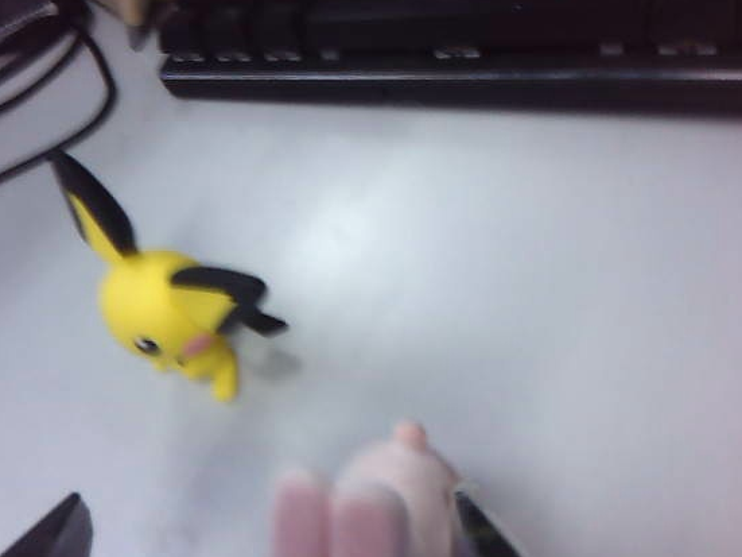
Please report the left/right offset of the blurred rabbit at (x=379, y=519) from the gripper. Should be 1.7 cm right.
